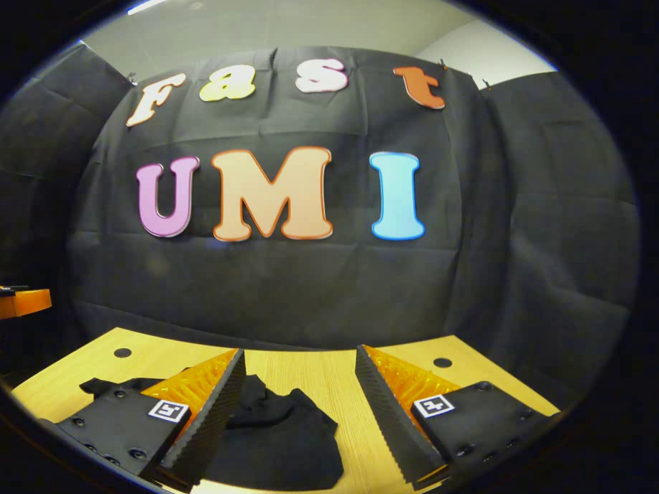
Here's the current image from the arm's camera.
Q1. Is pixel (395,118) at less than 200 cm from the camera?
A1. Yep.

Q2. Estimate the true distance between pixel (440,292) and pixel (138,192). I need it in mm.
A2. 1128 mm.

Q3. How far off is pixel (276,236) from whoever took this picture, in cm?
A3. 69 cm.

